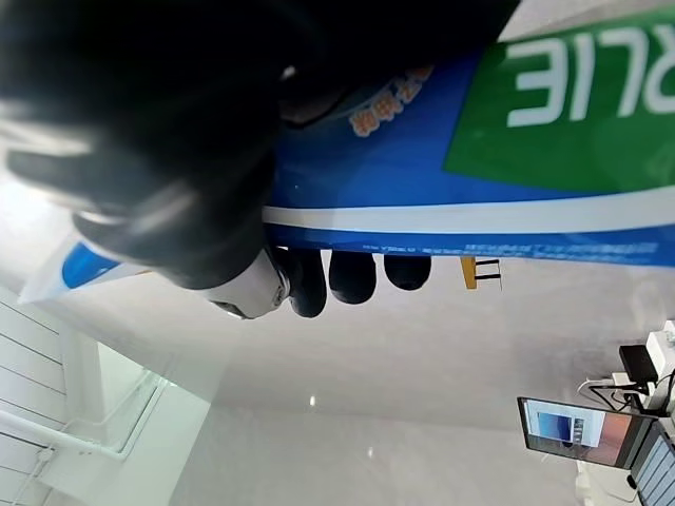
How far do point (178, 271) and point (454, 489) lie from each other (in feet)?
4.793

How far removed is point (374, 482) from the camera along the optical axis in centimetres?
131.1

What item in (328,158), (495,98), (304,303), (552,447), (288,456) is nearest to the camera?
(495,98)

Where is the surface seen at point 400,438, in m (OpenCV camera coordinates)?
(0.336, 0.700, 1.378)

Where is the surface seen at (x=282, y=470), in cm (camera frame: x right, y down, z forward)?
(-16.4, 89.5, 147.9)

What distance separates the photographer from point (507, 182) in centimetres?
6.9

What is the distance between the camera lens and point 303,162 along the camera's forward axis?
88mm

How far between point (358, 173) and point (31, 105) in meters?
0.063

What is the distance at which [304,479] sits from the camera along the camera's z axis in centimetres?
142.3

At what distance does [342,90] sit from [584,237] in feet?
0.206

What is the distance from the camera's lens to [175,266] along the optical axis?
3.06 inches

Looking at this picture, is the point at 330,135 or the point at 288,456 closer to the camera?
the point at 330,135

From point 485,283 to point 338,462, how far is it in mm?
1084

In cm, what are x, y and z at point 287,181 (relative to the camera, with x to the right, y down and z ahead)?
(-0.9, -2.4, 9.0)

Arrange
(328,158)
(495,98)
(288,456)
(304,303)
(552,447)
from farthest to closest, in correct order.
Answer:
(288,456) > (552,447) > (304,303) > (328,158) > (495,98)

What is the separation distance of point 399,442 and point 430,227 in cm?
151.0

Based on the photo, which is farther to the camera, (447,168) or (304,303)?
(304,303)

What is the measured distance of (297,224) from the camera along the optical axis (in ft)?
0.305

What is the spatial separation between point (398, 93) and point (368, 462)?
1.548 m

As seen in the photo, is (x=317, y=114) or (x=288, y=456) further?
(x=288, y=456)

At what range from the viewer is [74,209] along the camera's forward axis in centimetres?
6.4

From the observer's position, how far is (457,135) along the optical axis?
0.070m

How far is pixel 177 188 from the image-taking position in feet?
0.208
